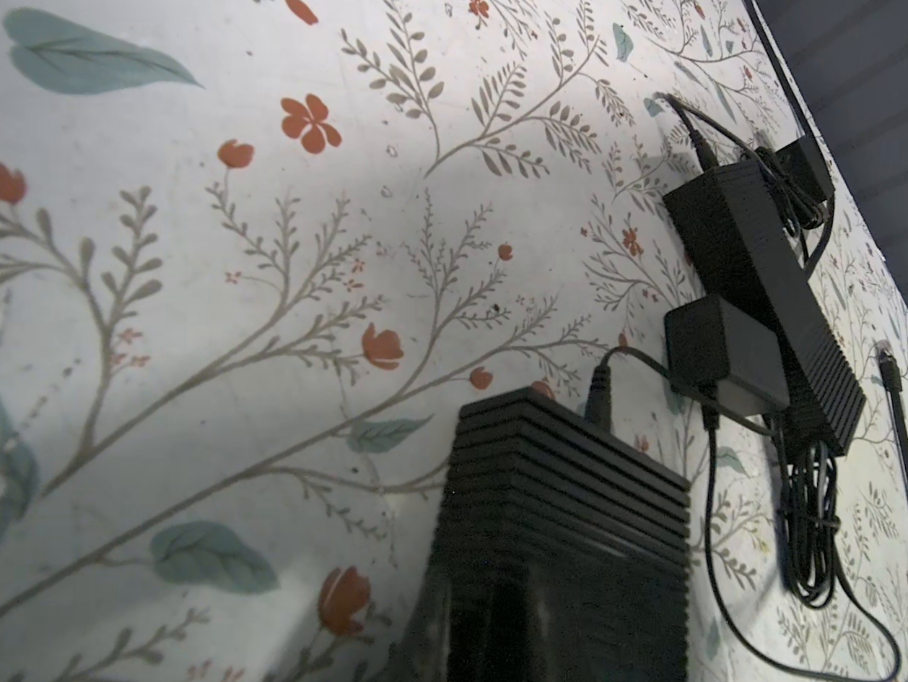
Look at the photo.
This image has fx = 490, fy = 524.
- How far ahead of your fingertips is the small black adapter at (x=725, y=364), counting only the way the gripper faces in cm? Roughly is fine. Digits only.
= 10
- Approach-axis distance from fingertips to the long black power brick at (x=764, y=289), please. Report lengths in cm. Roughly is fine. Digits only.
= 15
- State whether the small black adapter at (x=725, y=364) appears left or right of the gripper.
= right
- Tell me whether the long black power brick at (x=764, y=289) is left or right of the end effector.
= right
